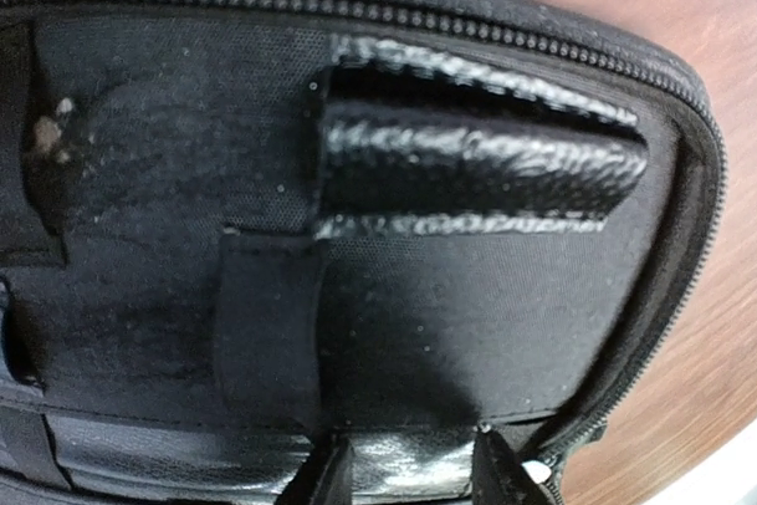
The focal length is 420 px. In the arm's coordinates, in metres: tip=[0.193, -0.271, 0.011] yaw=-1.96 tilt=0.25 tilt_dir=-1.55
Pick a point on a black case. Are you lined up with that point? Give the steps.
Black case: pixel (393, 212)
Where the gripper would land: (406, 429)
Error right in the picture ≈ -0.003 m
Error up in the picture ≈ 0.059 m
Picture right, in the arm's axes = (cos(yaw), sin(yaw)) = (cos(-1.96), sin(-1.96)) = (-0.379, -0.925)
Picture up, in the arm's axes = (-sin(yaw), cos(yaw)) = (0.925, -0.379)
Move = error right × picture right + error up × picture up = -0.003 × (-0.379, -0.925) + 0.059 × (0.925, -0.379) = (0.056, -0.020) m
New position = tip + move = (0.193, -0.271) + (0.056, -0.020) = (0.249, -0.291) m
Distance to move = √(0.056² + (-0.020)²) = 0.059 m
Lined up (within 0.02 m)? 0.059 ≥ 0.02, so no
